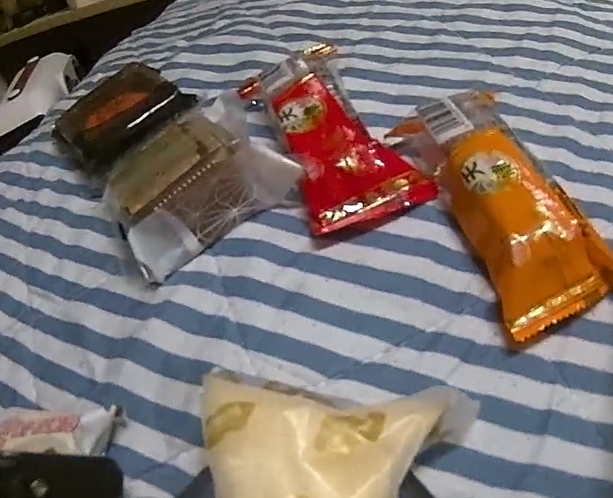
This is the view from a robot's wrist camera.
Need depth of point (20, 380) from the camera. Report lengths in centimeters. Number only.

22

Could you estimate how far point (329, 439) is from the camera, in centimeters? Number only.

13

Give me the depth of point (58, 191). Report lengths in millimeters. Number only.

312

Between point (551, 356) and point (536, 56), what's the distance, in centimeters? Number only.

20

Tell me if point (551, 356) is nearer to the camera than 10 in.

yep

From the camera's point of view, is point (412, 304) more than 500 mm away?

nope

